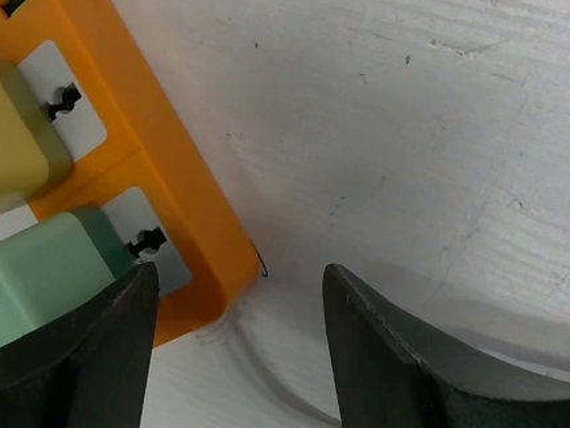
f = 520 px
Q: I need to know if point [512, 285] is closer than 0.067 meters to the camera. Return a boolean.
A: false
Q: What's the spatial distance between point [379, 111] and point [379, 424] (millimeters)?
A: 97
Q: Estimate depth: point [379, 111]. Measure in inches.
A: 6.2
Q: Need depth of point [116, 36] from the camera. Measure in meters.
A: 0.161
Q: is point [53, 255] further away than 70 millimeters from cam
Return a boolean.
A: true
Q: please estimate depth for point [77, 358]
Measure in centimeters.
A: 8.0
